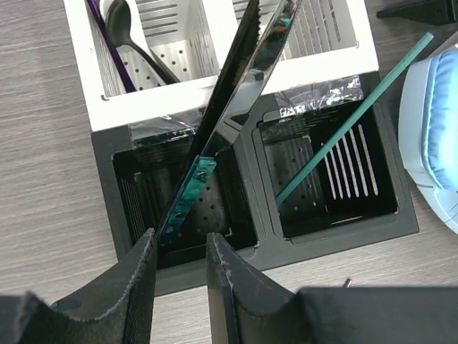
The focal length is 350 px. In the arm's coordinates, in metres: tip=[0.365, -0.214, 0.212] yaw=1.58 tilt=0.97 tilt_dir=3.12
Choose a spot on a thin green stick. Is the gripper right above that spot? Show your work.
Thin green stick: pixel (428, 37)
Going straight down, the gripper lands at: (180, 233)
Offset right in the picture: about 0.134 m
Offset up in the picture: about 0.107 m
Picture right, in the arm's axes = (cos(yaw), sin(yaw)) = (cos(1.58), sin(1.58)) = (-0.009, 1.000)
Picture up, in the arm's axes = (-sin(yaw), cos(yaw)) = (-1.000, -0.009)
Move = offset right * picture right + offset up * picture up = 0.134 * (-0.009, 1.000) + 0.107 * (-1.000, -0.009) = (-0.108, 0.133) m
Goal = tip + move = (0.365, -0.214) + (-0.108, 0.133) = (0.257, -0.081) m
Distance to move = sqrt((-0.108)^2 + 0.133^2) = 0.171 m
Lined up (within 0.02 m)? 0.171 >= 0.02, so no
